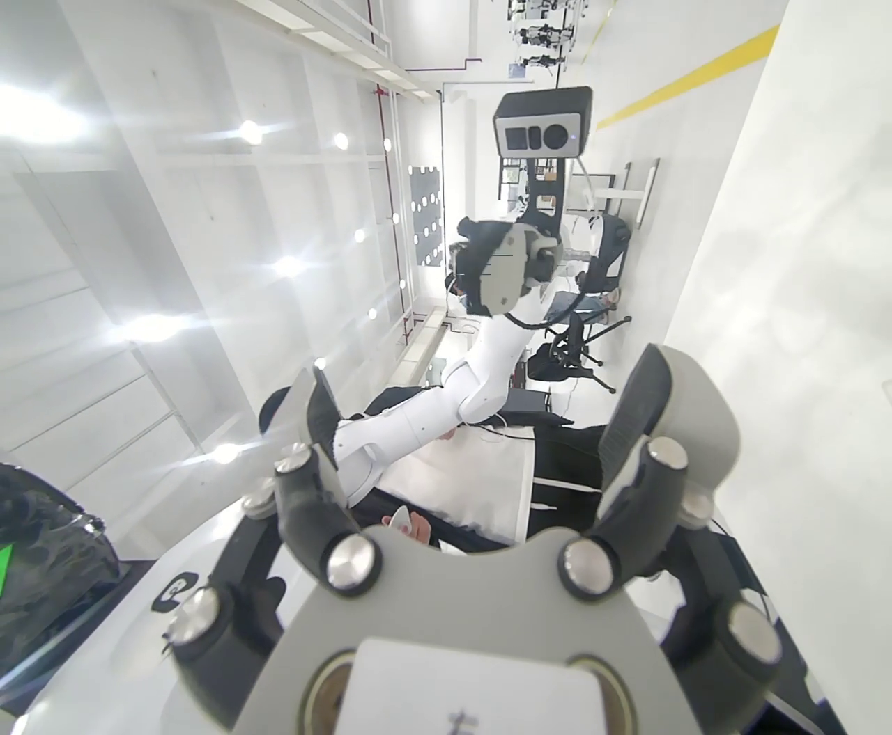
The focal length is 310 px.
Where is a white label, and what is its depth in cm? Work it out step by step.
Pixel: (404, 688)
Opposite edges: (348, 686), (598, 686)
Size in the image = 598 − 348 = 250 px
True size ≈ 3.6 cm
Depth = focal length × true size / size in the image = 310 × 3.6 / 250 = 4.5 cm
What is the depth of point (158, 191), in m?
3.151
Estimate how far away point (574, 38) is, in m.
5.308
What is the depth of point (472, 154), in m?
5.976
